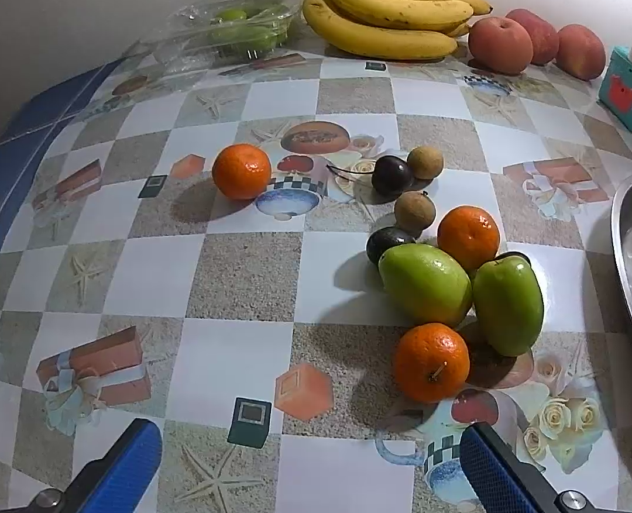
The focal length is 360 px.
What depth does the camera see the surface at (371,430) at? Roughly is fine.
16 centimeters or so.

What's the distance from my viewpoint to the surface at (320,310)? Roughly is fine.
Estimated at 20 centimeters.

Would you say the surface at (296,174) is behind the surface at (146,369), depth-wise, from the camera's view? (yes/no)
Yes.

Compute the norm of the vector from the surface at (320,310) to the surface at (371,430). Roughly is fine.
Best guess: 7 centimeters.

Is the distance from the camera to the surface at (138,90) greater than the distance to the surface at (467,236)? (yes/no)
Yes.

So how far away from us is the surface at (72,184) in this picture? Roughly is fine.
That's 29 centimeters.

